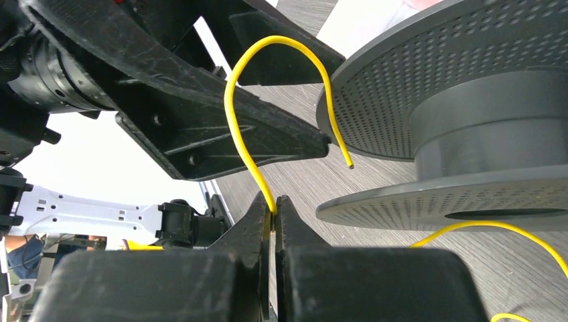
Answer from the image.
Operator: Please report the distance between the lens and the spot at <205, 129>.
1. 23.2 cm 2. 5.4 cm 3. 8.8 cm 4. 14.3 cm
Robot: 4
Operator: How far off is the spot at <275, 24> from whoever took this picture?
1. 5.2 cm 2. 3.0 cm 3. 9.0 cm 4. 15.6 cm
Robot: 4
Operator: Does the gap between the lens and the dark grey perforated spool at <469, 121> exceed 7 cm?
1. Yes 2. No
Robot: 1
Operator: Tell me which of the spot at <246, 96> and the spot at <185, 208> is more distant from the lens.
1. the spot at <246, 96> 2. the spot at <185, 208>
Robot: 2
Operator: From the camera's point of view, is the spot at <264, 70> or the spot at <111, 68> farther away?
1. the spot at <264, 70> 2. the spot at <111, 68>
Robot: 1
Operator: Depth reading at the spot at <72, 193>?
1. 37.4 cm 2. 75.6 cm
Robot: 2
Operator: Let me check the distance from the spot at <275, 24> to the dark grey perforated spool at <469, 121>.
1. 18.5 cm 2. 11.3 cm 3. 30.3 cm
Robot: 2
Operator: Could you work out the distance between the spot at <111, 68> and the spot at <72, 193>?
1. 22.4 cm 2. 81.0 cm 3. 52.8 cm 4. 34.4 cm
Robot: 2
